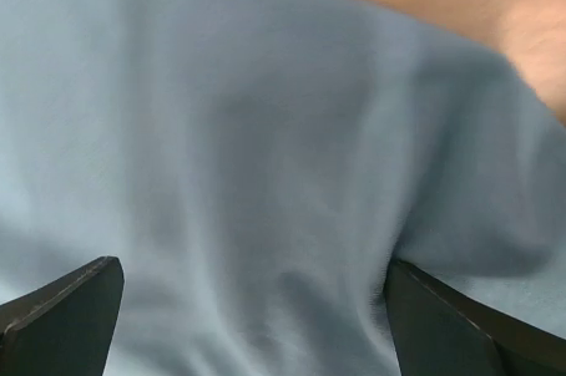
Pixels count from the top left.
How deep is the cloth at x=254, y=135 relative to the fingertips, in the gripper's pointing direction, in cm? Tell me briefly. Answer: Something like 2.5 cm.
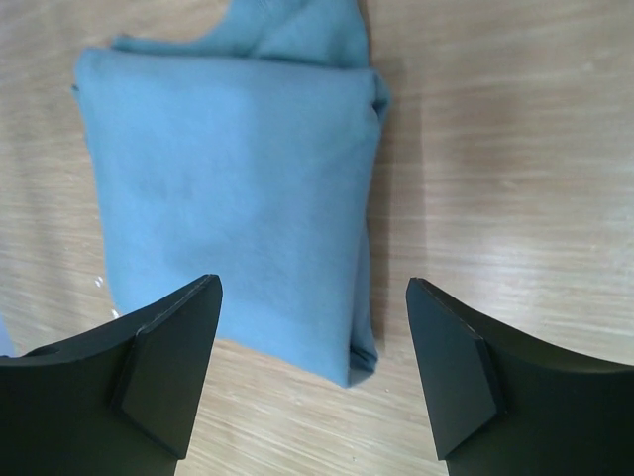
How deep is the cloth at x=232, y=139 relative to the fingertips, in the gripper's pointing direction, in cm? Tell me briefly. Answer: Something like 9.9 cm.
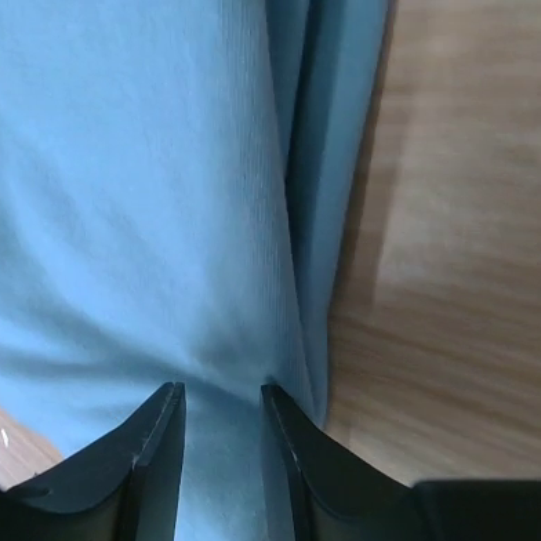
How deep is the cloth at x=134, y=164 relative to the fingertips, in the gripper's pointing direction, in cm? Tell me briefly. Answer: Something like 4.7 cm.
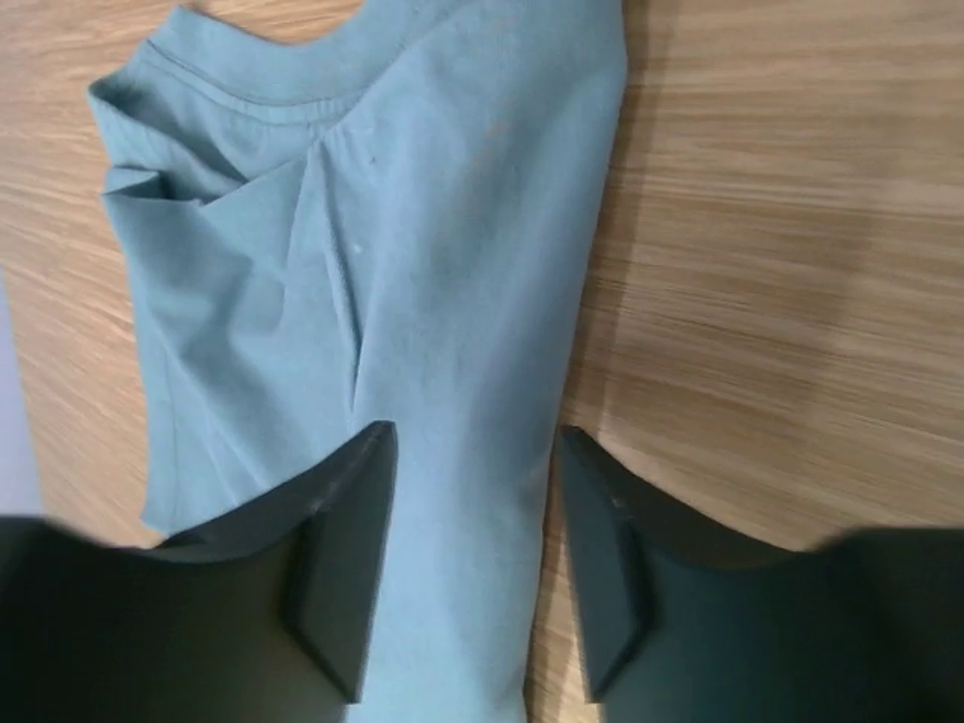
How deep is the cloth at x=353, y=211 relative to the fingertips, in the gripper's pointing direction, in cm? Tell me briefly. Answer: Something like 7.6 cm.
